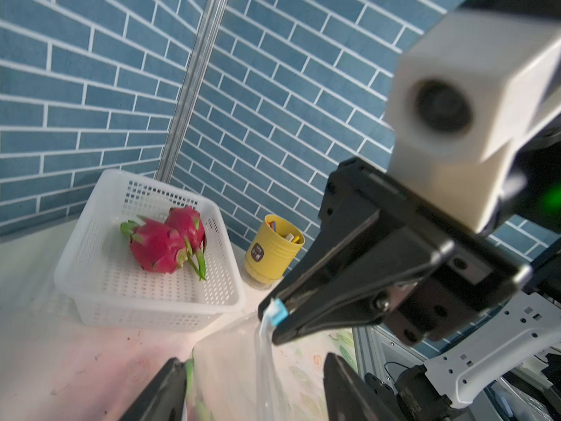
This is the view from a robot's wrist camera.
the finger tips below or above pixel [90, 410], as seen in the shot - above
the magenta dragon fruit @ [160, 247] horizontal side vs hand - left
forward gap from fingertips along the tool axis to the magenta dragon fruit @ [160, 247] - 30 centimetres
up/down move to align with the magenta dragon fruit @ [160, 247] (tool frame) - 14 centimetres down
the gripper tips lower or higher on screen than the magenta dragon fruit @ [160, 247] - lower
